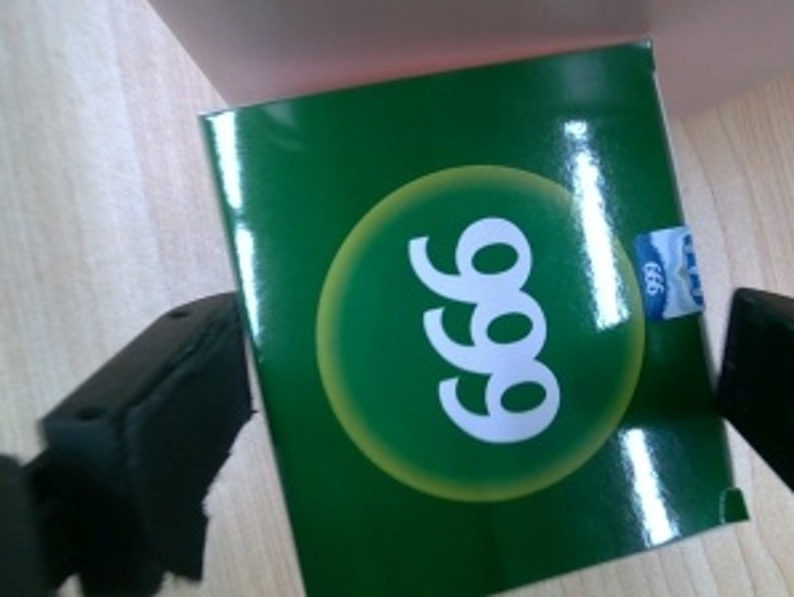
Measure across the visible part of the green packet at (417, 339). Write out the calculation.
Actual size ≈ 6.7 cm
Edges: (260, 372), (695, 281)
Size in pixels = √((695 - 260)² + (372 - 281)²) = 444 px
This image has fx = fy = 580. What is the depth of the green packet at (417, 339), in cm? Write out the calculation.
Distance = focal length · actual size / size in pixels = 580 · 6.7 / 444 = 8.8 cm
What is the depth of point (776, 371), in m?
0.082
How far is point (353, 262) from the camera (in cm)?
8.4
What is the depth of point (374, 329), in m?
0.084
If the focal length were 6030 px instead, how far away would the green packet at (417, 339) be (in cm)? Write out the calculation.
Distance = focal length · actual size / size in pixels = 6030 · 6.7 / 444 = 91.0 cm
